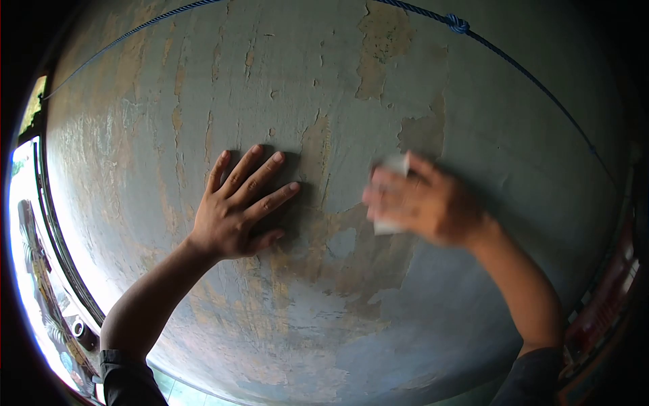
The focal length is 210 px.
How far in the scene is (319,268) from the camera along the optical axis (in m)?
0.317

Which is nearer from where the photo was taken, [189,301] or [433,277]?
[433,277]

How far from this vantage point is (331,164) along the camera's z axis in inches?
9.90

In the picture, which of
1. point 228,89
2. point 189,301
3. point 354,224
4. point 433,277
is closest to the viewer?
point 228,89

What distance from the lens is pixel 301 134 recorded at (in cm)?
23.5

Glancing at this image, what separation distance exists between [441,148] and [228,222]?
0.962 ft

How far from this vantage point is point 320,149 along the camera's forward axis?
0.244 m

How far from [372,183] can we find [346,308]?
0.241 m

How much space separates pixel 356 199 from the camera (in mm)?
269

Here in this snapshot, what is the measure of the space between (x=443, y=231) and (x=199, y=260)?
319 millimetres

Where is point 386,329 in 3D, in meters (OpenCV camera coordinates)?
(0.127, 0.264, 0.395)

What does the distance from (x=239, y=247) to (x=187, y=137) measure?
0.174 m

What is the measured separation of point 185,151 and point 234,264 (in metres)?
0.198

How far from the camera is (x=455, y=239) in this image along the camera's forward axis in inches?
8.66

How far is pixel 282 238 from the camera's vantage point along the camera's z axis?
0.968 feet

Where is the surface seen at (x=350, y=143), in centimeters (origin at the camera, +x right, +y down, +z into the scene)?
(2.6, -8.0, 24.1)

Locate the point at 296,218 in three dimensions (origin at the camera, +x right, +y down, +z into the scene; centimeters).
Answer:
(-4.4, 1.1, 28.1)

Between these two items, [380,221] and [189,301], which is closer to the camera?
[380,221]

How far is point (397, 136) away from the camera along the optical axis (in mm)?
235

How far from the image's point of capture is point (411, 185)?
9.32 inches

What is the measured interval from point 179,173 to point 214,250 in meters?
0.130

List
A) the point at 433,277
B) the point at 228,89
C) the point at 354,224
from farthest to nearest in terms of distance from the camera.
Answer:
the point at 433,277 > the point at 354,224 > the point at 228,89

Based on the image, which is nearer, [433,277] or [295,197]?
[295,197]
